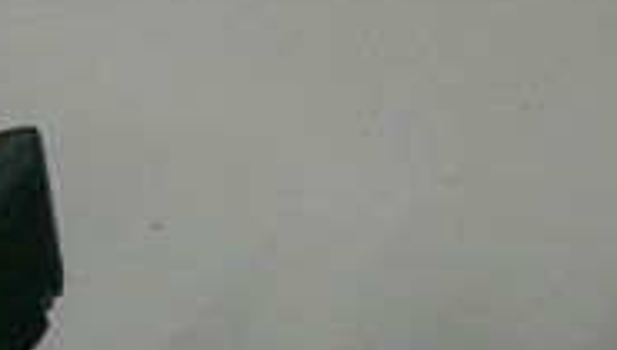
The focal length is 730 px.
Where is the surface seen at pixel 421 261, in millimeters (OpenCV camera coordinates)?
(26, 20, 166)

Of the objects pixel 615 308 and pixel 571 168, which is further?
pixel 571 168

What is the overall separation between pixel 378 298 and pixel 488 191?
0.132ft

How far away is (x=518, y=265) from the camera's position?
0.522 feet

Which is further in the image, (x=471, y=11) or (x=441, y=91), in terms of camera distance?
(x=471, y=11)

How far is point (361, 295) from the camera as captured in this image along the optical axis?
16.3cm

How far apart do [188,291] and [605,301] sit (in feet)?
0.313

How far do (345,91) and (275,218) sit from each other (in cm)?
5.2

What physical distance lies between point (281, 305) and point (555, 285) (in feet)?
0.200

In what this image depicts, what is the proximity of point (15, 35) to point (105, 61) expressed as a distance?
56 millimetres

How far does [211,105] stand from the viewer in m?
0.229

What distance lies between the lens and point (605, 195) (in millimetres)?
168

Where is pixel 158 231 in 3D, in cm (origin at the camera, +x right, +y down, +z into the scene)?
(-3.9, 1.5, 19.3)

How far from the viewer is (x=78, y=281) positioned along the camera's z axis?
187 millimetres

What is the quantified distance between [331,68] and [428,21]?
3.6 centimetres

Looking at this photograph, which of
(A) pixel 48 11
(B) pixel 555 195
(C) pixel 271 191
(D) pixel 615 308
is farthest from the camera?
(A) pixel 48 11

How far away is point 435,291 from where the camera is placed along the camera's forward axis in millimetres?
159

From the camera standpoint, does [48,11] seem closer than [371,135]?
No

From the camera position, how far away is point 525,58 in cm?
21.1

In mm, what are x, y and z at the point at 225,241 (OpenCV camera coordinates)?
(-21, 17, 185)

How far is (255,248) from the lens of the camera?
181mm

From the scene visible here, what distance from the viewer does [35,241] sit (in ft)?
0.287

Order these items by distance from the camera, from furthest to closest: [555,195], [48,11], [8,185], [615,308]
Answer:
[48,11], [555,195], [615,308], [8,185]
